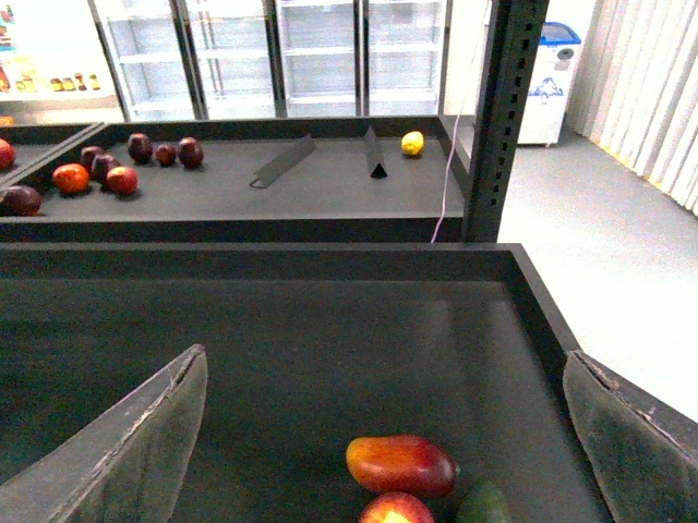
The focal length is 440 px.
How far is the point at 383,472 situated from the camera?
1.530 ft

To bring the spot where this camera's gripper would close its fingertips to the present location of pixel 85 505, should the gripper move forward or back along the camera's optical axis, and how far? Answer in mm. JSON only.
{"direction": "back", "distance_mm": 40}

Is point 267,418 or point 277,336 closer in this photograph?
point 267,418

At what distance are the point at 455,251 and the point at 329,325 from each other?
0.267 meters

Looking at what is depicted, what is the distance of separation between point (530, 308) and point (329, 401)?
0.355 m

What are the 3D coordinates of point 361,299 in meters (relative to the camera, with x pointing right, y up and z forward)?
(0.022, -0.058, 0.784)

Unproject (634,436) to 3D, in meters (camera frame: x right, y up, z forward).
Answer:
(0.051, -0.031, 0.078)

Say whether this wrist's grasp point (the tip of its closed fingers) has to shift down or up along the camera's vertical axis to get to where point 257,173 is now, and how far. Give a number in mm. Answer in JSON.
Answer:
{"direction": "up", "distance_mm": 292}

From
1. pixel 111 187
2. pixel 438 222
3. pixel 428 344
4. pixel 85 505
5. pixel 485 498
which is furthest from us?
pixel 111 187

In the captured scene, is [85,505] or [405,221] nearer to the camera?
[85,505]

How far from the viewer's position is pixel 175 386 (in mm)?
82

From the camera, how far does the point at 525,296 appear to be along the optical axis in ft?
2.360

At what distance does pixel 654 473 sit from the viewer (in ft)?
0.241

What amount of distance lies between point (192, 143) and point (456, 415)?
114.8 cm

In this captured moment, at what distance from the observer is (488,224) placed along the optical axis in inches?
31.88

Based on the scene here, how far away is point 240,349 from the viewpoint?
2.249 feet

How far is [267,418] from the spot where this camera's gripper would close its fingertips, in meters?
0.514

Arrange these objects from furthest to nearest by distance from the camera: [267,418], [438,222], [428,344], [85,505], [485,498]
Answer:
[438,222] > [428,344] > [267,418] > [485,498] > [85,505]

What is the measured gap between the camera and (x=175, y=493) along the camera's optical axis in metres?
0.085

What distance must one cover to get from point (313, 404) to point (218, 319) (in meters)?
0.254

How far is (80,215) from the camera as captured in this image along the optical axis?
42.96 inches

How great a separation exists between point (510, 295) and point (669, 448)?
2.441 ft

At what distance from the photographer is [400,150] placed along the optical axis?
1429 mm

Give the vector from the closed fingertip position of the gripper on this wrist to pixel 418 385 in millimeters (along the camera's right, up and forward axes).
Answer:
(90, -145, 514)

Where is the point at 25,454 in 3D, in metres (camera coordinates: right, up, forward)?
(-0.398, -0.232, 0.529)

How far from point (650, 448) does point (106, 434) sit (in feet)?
0.300

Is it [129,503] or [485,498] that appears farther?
[485,498]
